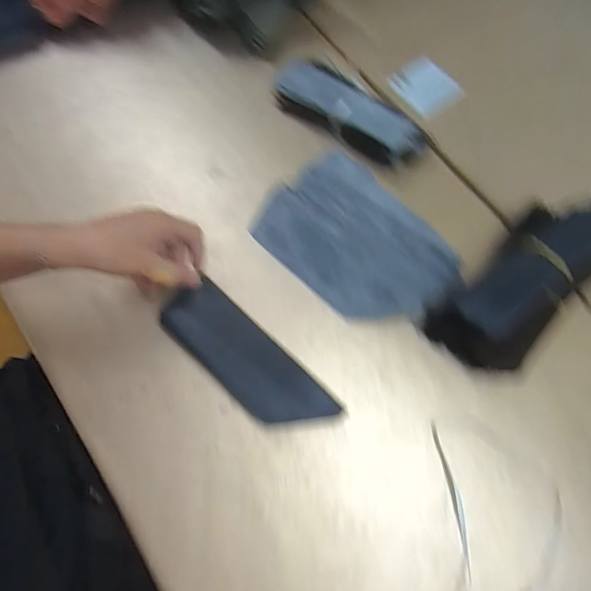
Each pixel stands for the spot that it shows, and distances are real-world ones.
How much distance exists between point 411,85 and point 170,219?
399 millimetres

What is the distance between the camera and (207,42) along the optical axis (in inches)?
21.88

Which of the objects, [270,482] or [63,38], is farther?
[63,38]

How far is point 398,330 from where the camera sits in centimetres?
43.0

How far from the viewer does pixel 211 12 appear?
52.1cm

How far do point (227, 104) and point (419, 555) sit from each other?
0.569 metres

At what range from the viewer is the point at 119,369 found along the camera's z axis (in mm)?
399

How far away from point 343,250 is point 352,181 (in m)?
0.093

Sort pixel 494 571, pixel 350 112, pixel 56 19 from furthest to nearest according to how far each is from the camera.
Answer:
pixel 56 19 > pixel 350 112 > pixel 494 571

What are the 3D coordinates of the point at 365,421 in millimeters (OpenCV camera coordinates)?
(71, 129, 401)

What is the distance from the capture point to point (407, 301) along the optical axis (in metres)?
0.428

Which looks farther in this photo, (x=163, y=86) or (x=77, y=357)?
(x=163, y=86)

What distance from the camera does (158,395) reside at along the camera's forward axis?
1.278 feet

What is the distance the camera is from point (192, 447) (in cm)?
37.5

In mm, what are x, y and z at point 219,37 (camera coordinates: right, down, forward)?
(-108, -363, 555)

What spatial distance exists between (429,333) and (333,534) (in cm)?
22.0

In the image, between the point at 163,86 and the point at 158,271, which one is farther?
the point at 163,86

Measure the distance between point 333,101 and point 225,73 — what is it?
184 millimetres

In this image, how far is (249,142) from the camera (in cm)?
51.7

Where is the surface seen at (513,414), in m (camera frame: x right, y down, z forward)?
(0.223, 0.121, 0.403)

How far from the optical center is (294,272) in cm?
44.9

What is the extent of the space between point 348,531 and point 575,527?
21.9 centimetres

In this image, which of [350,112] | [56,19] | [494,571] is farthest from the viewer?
[56,19]
